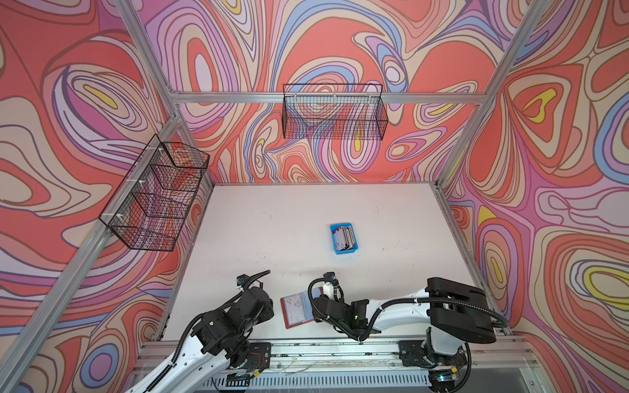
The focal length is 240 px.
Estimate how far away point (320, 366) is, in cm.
73.5
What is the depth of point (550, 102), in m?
0.689
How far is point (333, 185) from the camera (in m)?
1.276
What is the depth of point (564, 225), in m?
0.647
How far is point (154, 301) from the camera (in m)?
0.836
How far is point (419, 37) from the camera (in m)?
0.809
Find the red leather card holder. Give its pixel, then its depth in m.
(297, 309), 0.827 m
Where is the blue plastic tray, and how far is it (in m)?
(344, 238), 0.984 m
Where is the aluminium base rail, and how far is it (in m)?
(329, 366), 0.736 m
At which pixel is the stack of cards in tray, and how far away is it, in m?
(344, 239), 0.976 m
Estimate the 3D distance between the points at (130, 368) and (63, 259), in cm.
38.9
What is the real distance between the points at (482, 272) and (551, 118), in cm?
59.6
